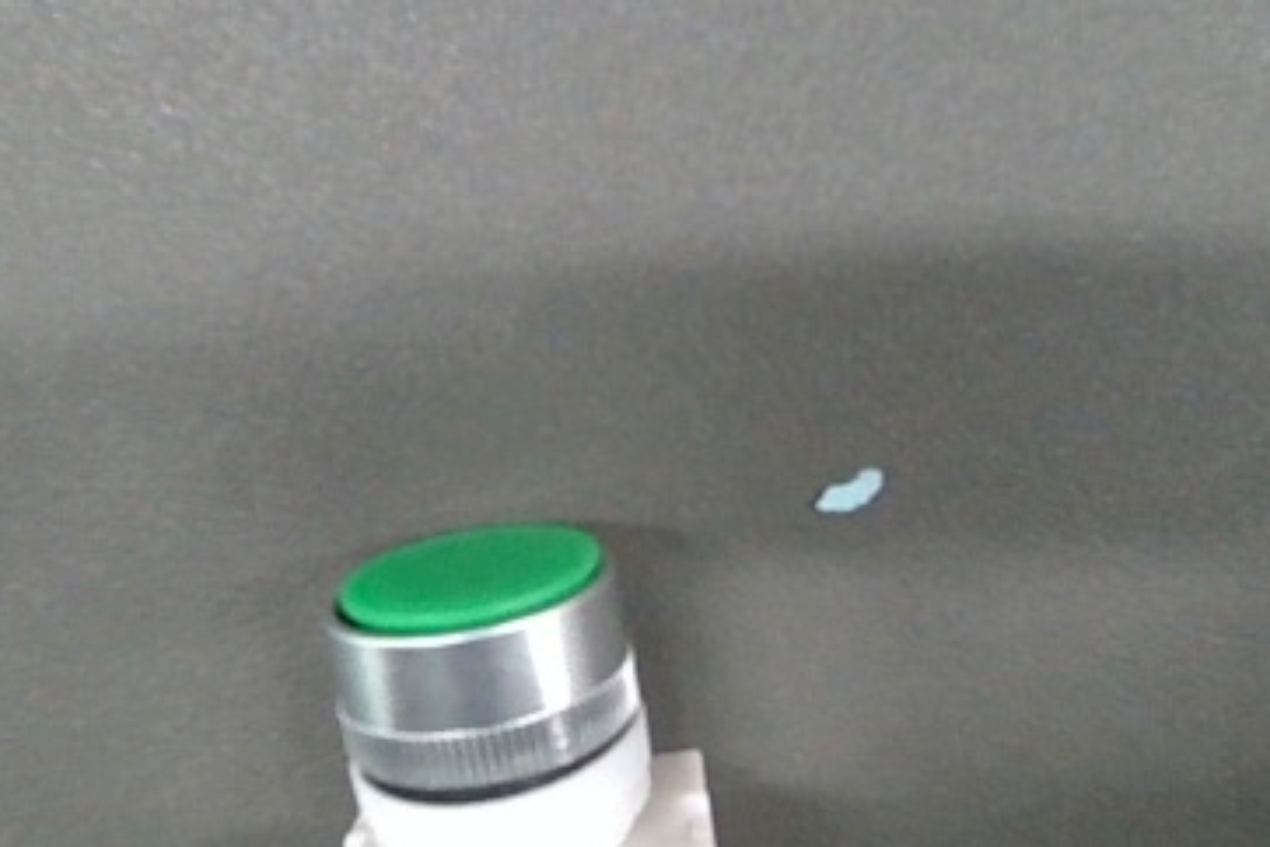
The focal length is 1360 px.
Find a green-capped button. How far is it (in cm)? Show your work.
Location: (474, 579)
Edges: (342, 599), (605, 559)
Size in the image = √((605 - 342)² + (599 - 559)²) = 266 px
Actual size ≈ 2.4 cm
Distance from the camera = focal length × actual size / size in the image = 1360 × 2.4 / 266 = 12.3 cm
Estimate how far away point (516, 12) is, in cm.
12.3
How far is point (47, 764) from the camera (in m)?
0.14
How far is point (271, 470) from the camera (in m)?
0.14
